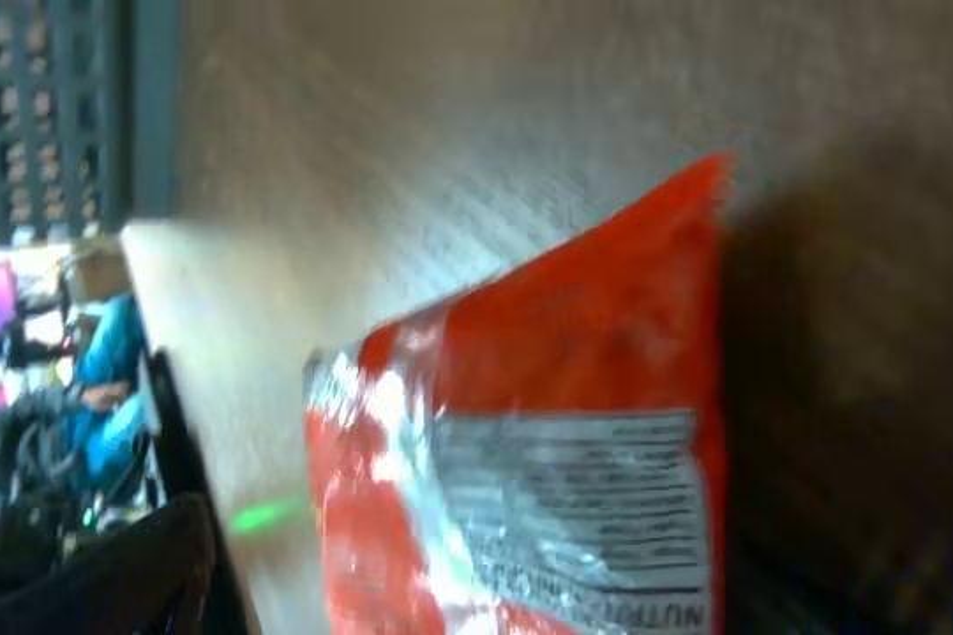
1. Which one, up or down in the camera frame, makes the tool point straight at the red snack packet?
Up
2. distance camera the red snack packet
About 7.6 cm
3. Give me the side offset to the red snack packet, measured from the fingertips.
1.1 cm right
